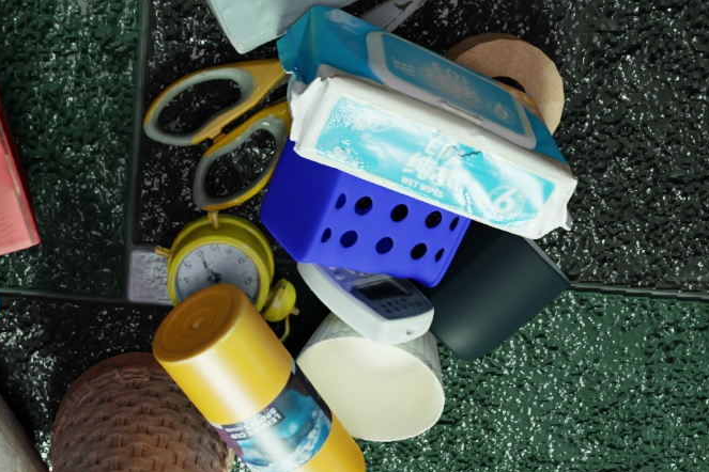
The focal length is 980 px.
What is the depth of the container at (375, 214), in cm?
68.3
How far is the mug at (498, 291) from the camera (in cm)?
73.3
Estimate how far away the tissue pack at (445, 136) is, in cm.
62.9
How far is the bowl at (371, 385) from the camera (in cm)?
75.2
